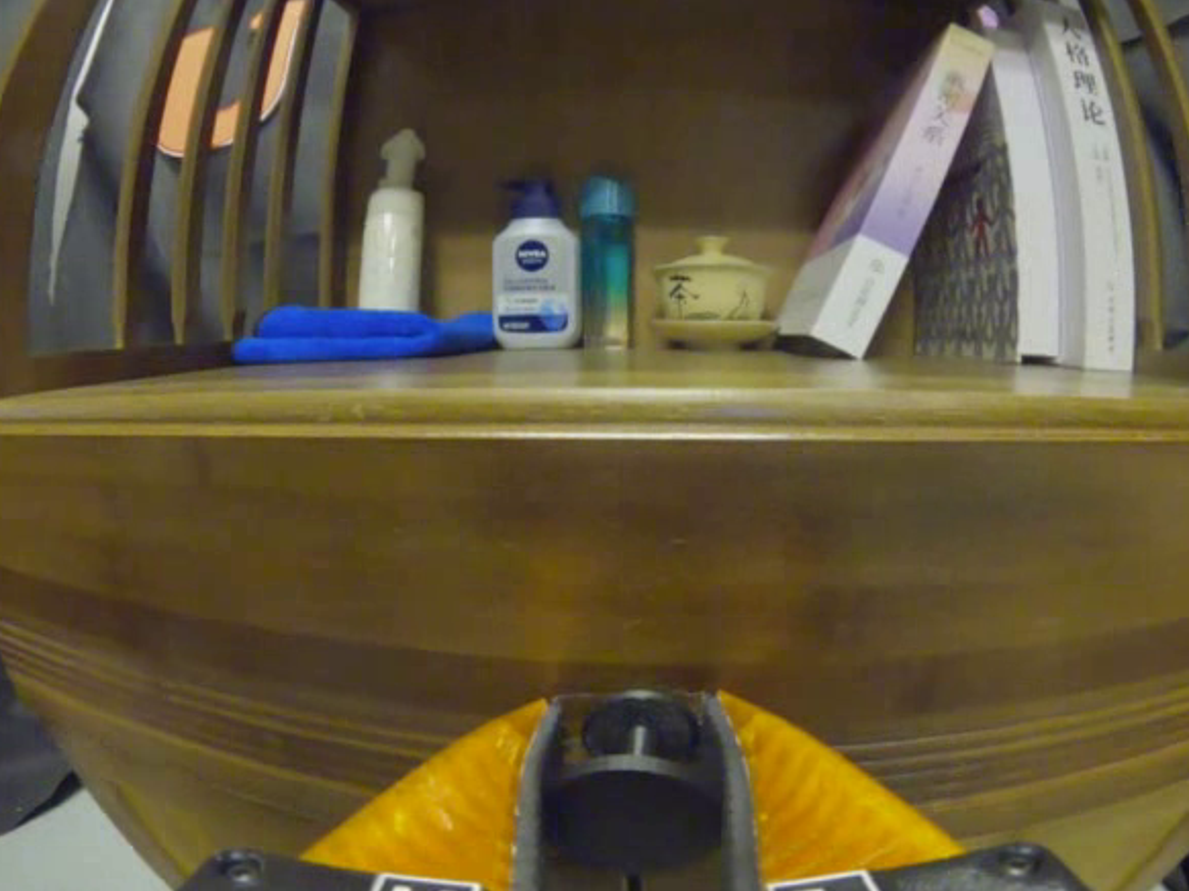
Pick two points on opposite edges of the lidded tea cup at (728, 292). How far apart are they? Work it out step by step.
True size ~ 7.3 cm
Opposite edges: (656, 292), (769, 292)
Size in the image = 769 - 656 = 113 px
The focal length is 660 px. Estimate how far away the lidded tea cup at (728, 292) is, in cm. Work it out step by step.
Distance = focal length * true size / size in the image = 660 * 7.3 / 113 = 42.6 cm
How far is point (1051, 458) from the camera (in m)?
0.128
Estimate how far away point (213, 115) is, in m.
0.289
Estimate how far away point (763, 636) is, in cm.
13.8
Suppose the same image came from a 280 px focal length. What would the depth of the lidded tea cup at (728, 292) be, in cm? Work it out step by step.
Distance = focal length * true size / size in the image = 280 * 7.3 / 113 = 18.1 cm
